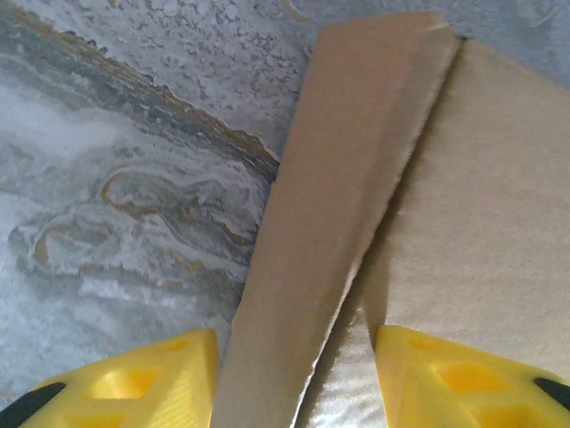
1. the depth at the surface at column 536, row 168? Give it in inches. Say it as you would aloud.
Four inches.
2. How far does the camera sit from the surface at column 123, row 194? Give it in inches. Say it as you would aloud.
Four inches.
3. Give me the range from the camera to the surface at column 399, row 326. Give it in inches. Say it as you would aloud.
Three inches.
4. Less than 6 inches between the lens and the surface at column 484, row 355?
Yes.
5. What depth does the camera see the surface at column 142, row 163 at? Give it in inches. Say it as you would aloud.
Four inches.
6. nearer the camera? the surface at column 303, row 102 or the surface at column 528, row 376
The surface at column 528, row 376.
